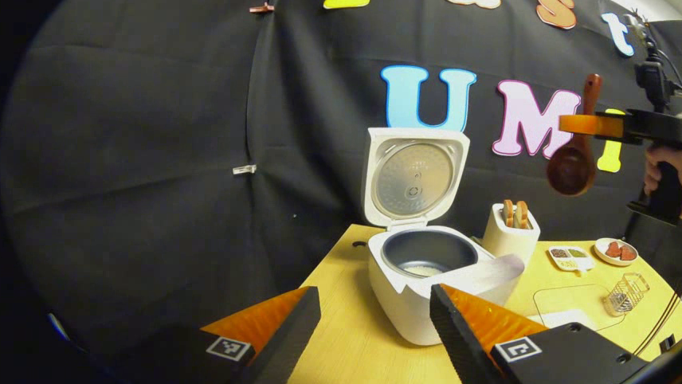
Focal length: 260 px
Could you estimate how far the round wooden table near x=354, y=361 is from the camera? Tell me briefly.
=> In camera coordinates, the round wooden table near x=354, y=361 has a depth of 14.7 inches.
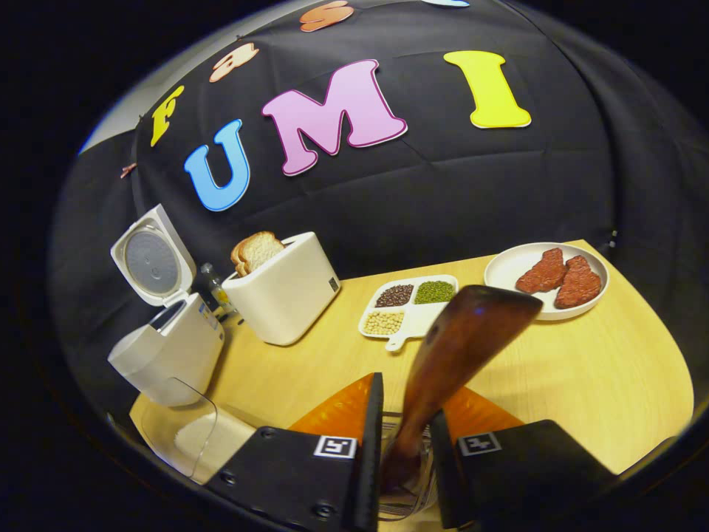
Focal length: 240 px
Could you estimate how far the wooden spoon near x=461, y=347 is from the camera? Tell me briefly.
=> In camera coordinates, the wooden spoon near x=461, y=347 has a depth of 2.5 inches.
